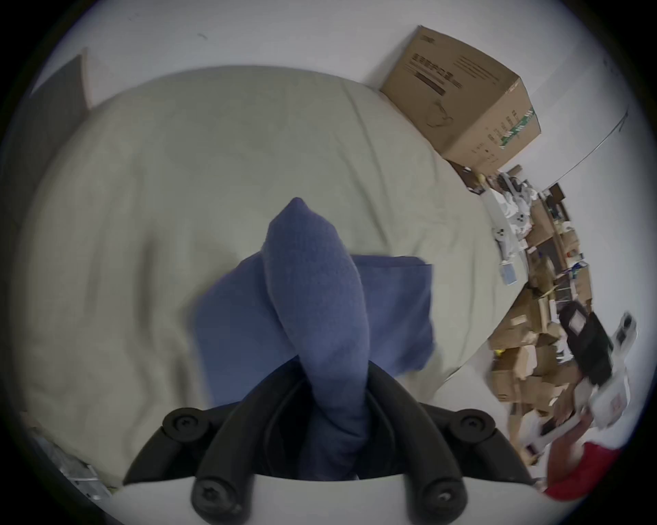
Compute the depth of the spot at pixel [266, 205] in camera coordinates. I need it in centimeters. ~25.5 centimeters
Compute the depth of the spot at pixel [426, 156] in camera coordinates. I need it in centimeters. ~52.7 centimeters
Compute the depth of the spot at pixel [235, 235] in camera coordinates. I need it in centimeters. ~22.4 centimeters
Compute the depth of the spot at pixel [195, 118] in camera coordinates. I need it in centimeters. ~27.7 centimeters
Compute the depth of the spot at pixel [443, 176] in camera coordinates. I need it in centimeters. ~52.0 centimeters
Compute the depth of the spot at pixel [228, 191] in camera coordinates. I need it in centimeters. ~24.2 centimeters
